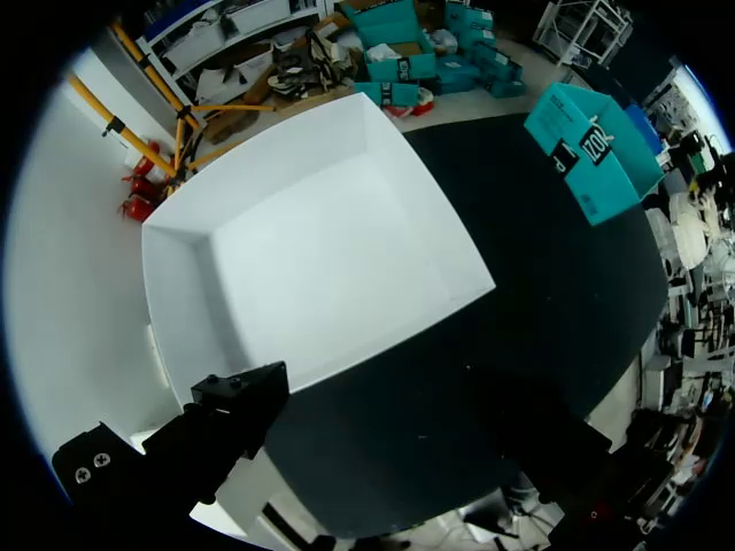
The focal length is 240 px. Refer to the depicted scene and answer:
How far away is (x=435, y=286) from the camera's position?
1.141ft

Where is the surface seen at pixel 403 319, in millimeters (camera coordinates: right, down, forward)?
(43, 54, 341)

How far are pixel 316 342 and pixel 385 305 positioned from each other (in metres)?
0.11

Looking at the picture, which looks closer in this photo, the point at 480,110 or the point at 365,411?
the point at 365,411

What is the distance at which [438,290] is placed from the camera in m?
0.35

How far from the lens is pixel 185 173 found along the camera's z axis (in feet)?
3.91

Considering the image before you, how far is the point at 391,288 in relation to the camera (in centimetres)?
34.8

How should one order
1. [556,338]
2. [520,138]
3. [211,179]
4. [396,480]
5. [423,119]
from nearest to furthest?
1. [211,179]
2. [396,480]
3. [556,338]
4. [520,138]
5. [423,119]

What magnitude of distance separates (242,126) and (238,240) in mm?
1499

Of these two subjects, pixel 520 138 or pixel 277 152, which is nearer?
pixel 277 152

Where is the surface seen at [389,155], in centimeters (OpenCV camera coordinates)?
(2.2, -17.0, 29.5)

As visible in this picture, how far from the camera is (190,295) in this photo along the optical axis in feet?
1.02

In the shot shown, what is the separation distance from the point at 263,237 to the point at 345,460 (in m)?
0.39

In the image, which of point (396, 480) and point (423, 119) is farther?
point (423, 119)

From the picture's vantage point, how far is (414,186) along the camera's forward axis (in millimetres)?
278

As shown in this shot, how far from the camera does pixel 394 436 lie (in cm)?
31.6

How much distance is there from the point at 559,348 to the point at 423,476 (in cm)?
32.6

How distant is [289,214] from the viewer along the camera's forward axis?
36.9cm

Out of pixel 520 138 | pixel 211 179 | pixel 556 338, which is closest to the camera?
pixel 211 179

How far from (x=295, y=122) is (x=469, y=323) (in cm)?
37.4

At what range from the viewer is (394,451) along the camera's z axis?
0.31 metres

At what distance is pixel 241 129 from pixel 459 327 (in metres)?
1.80

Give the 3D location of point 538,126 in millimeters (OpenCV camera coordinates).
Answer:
(366, -345, 364)
